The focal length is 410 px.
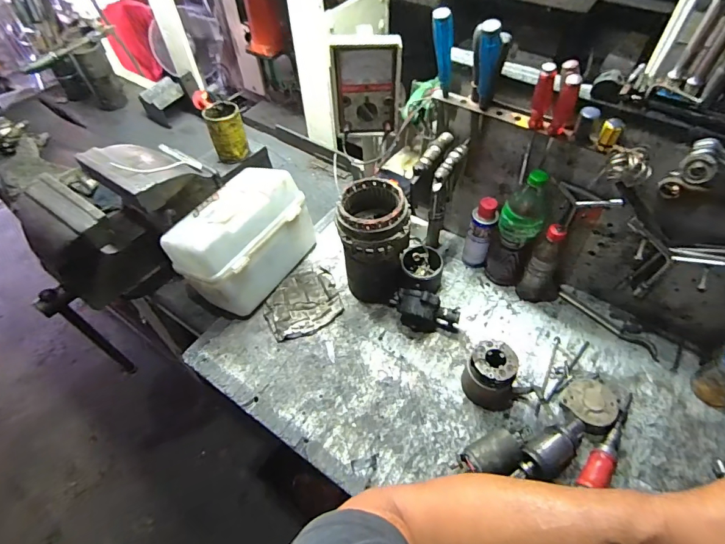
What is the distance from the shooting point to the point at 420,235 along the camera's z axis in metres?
0.965

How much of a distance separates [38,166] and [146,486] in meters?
1.093

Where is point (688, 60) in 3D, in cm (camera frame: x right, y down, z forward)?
(40.0, -25.9, 49.5)

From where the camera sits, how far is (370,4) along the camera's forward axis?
1.165 metres

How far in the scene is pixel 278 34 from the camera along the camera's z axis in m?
1.329

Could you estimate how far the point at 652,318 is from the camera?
2.590ft

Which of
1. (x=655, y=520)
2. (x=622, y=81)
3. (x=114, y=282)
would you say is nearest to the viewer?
(x=655, y=520)

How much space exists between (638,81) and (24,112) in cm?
181.7

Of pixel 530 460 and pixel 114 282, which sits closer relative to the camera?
pixel 530 460

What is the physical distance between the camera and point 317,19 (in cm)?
103.2

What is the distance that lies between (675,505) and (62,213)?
90.9 centimetres

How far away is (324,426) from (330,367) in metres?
0.109

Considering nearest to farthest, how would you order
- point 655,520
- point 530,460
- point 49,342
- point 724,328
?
1. point 655,520
2. point 530,460
3. point 724,328
4. point 49,342

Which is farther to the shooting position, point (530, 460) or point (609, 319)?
point (609, 319)

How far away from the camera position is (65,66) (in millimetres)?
1335

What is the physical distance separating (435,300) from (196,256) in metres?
0.443

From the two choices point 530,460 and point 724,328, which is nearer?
point 530,460

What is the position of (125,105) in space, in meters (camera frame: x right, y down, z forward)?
(-0.804, -0.565, 1.387)

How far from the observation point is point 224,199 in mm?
826

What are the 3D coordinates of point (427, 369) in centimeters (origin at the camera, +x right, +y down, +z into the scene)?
(12.2, 18.4, 75.9)

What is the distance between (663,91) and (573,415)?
49.4 centimetres

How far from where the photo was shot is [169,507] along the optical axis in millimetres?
1382

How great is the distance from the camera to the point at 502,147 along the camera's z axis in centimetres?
72.1
